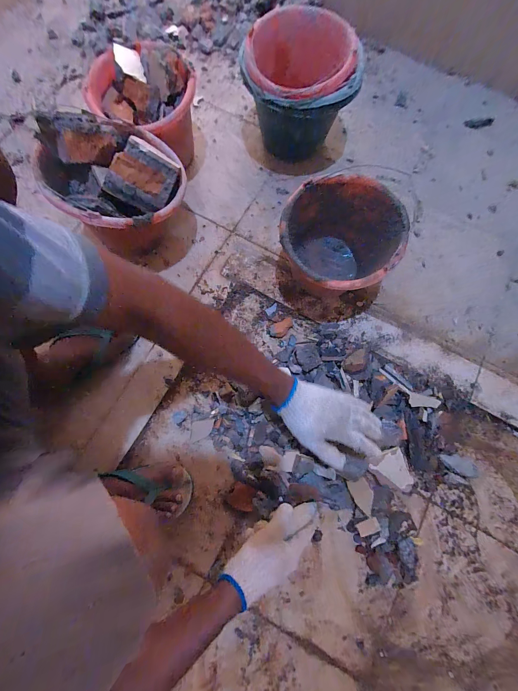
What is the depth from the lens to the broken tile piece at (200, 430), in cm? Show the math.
Edges: (190, 442), (214, 419)
Actual size across the view ≈ 7.0 cm
Apparent size = sqrt((214 - 190)^2 + (442 - 419)^2) = 33 px
Focal length ≈ 270 px
Distance = focal length * actual size / apparent size = 270 * 7.0 / 33 = 57.3 cm
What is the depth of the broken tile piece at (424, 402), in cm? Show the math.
Edges: (408, 399), (441, 402)
Actual size across the view ≈ 7.0 cm
Apparent size = sqrt((441 - 408)^2 + (402 - 399)^2) = 33 px
Distance = focal length * actual size / apparent size = 270 * 7.0 / 33 = 57.3 cm
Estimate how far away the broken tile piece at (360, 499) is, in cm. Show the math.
Edges: (351, 480), (369, 517)
Actual size across the view ≈ 7.8 cm
Apparent size = sqrt((369 - 351)^2 + (517 - 480)^2) = 41 px
Distance = focal length * actual size / apparent size = 270 * 7.8 / 41 = 51.4 cm
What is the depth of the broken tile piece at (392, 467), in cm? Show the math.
Edges: (370, 465), (410, 490)
Actual size across the view ≈ 9.6 cm
Apparent size = sqrt((410 - 370)^2 + (490 - 465)^2) = 47 px
Distance = focal length * actual size / apparent size = 270 * 9.6 / 47 = 55.1 cm
